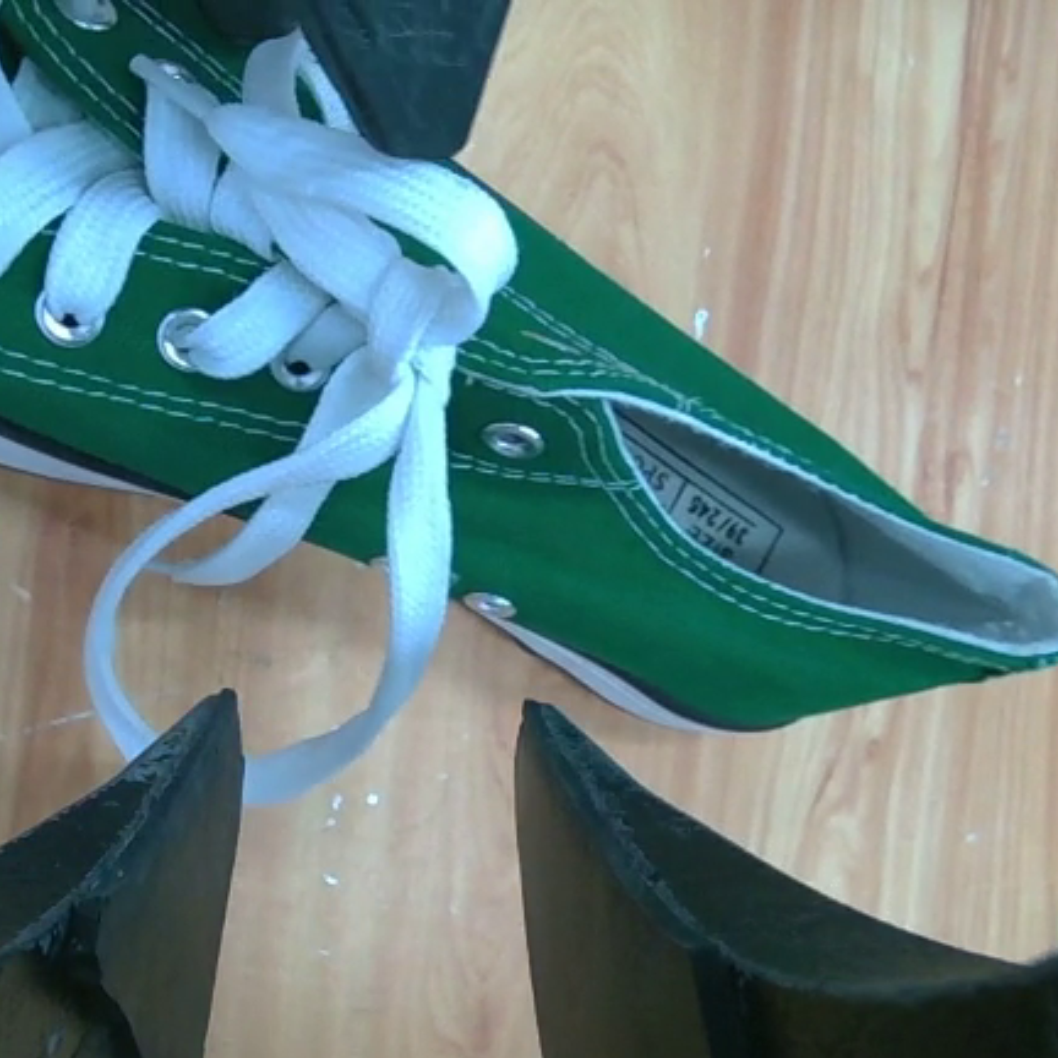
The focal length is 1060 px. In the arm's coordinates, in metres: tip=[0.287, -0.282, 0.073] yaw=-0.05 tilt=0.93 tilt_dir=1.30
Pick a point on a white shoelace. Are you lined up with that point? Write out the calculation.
White shoelace: pixel (358, 317)
Where the gripper would land, going straight down: (286, 686)
Offset right in the picture: about -0.004 m
Offset up in the picture: about 0.057 m
Picture right, in the arm's axes = (cos(yaw), sin(yaw)) = (cos(-0.05), sin(-0.05)) = (0.999, -0.050)
Picture up, in the arm's axes = (-sin(yaw), cos(yaw)) = (0.050, 0.999)
Move = offset right * picture right + offset up * picture up = -0.004 * (0.999, -0.050) + 0.057 * (0.050, 0.999) = (-0.001, 0.057) m
Target = tip + move = (0.287, -0.282) + (-0.001, 0.057) = (0.286, -0.225) m
Length of the move = sqrt((-0.001)^2 + 0.057^2) = 0.057 m
Lined up (within 0.02 m)? 0.057 >= 0.02, so no
